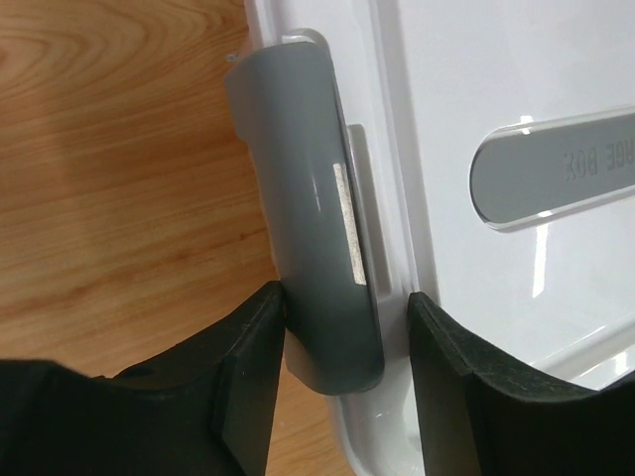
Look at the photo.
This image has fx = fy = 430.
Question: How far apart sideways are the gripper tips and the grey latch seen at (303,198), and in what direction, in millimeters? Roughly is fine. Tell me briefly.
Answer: Close to 12 mm left.

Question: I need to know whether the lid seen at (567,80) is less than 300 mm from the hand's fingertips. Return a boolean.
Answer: True

